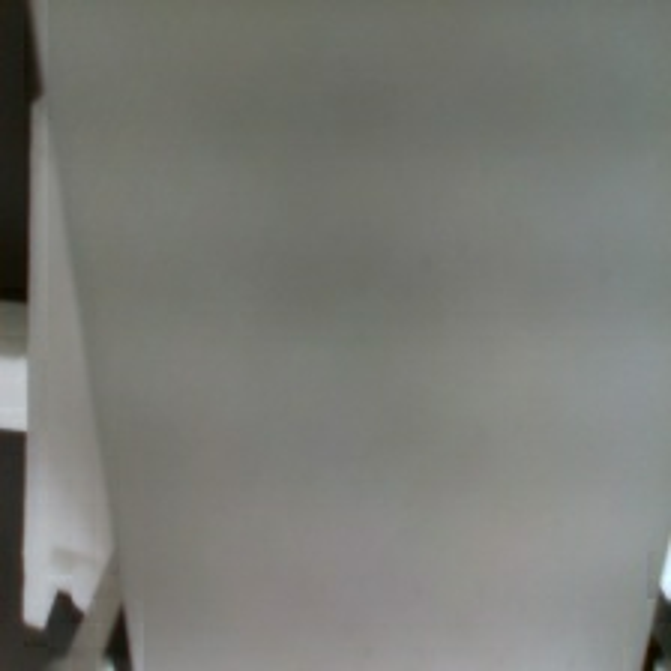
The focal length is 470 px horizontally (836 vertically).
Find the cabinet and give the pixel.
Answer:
(360, 331)

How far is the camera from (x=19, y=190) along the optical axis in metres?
0.21

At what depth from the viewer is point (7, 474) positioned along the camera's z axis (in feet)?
0.80
